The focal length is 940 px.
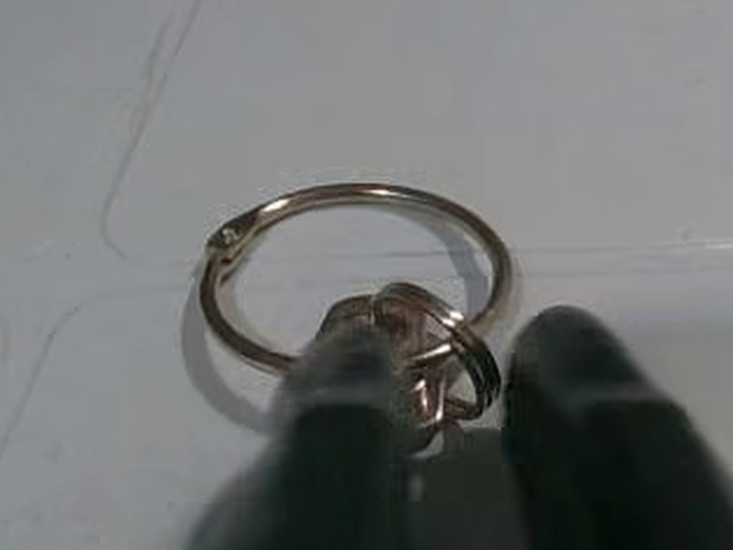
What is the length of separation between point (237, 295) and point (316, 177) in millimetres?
26

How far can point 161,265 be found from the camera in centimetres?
12.7

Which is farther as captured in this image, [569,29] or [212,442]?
[569,29]

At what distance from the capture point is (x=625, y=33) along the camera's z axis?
0.560 feet

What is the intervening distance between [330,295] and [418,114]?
4.3 centimetres

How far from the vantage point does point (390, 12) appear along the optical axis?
0.174 meters

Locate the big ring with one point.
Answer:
(356,275)

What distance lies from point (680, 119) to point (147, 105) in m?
0.087

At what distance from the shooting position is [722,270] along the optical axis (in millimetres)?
127

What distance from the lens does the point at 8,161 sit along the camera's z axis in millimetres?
143

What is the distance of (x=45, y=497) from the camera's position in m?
0.102

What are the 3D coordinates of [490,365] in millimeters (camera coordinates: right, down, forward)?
(16, 12, 122)

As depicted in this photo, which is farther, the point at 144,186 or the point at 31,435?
the point at 144,186

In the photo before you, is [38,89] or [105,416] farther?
[38,89]

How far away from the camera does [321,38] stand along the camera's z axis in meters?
0.168

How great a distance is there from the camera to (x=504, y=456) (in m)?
0.114

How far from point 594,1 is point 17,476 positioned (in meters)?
0.134

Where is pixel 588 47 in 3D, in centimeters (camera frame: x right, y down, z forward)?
(4.0, -4.0, 16.7)
